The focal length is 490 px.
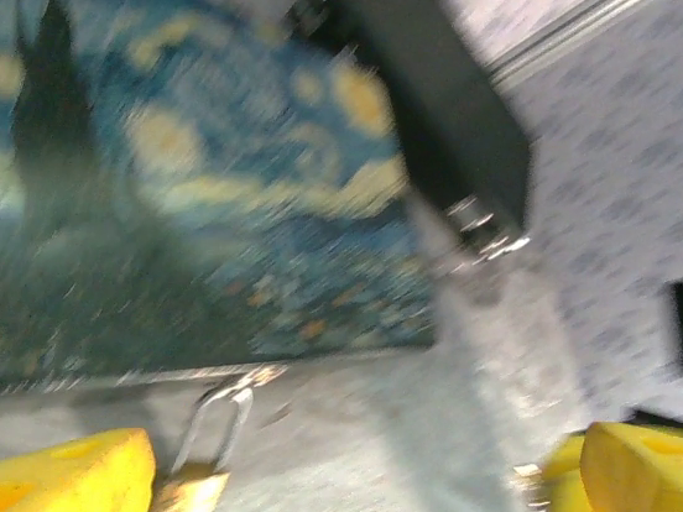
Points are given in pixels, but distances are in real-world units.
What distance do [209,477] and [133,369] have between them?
94 mm

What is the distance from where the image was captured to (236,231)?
199 millimetres

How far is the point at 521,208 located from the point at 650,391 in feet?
1.15

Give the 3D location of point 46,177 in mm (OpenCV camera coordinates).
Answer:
(-93, -25, 155)

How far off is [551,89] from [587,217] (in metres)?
0.23

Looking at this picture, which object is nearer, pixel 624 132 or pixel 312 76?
pixel 312 76

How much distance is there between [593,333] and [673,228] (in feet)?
0.58

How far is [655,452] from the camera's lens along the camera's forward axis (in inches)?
2.92

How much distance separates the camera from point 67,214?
0.16m

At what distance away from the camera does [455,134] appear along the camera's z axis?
0.43 meters

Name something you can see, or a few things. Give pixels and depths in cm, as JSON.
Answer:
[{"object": "padlock", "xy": [194, 490], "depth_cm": 21.5}]

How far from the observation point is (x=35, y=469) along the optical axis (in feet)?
0.24

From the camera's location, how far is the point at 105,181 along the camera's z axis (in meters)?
0.17

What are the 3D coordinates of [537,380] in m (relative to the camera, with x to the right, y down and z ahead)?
(0.217, 0.138, 0.525)

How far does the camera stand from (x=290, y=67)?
260mm

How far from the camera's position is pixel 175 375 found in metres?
0.16

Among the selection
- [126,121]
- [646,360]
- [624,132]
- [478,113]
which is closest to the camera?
[126,121]

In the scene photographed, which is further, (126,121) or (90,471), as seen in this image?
(126,121)
